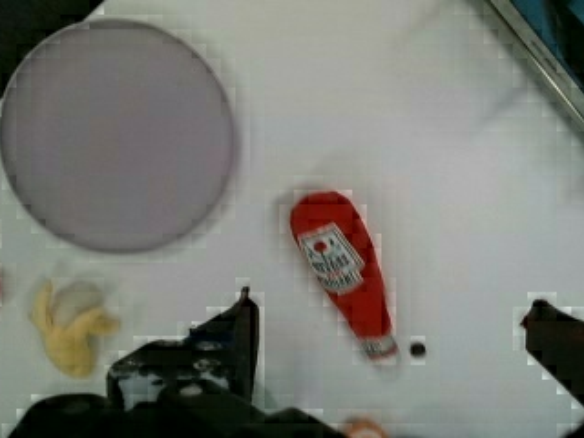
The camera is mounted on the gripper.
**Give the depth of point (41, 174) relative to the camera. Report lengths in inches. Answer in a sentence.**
I'd estimate 22.7 inches.

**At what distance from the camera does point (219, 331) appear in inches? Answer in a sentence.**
The camera is 5.2 inches from point (219, 331).

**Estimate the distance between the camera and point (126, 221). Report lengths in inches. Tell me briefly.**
Roughly 23.6 inches from the viewpoint.

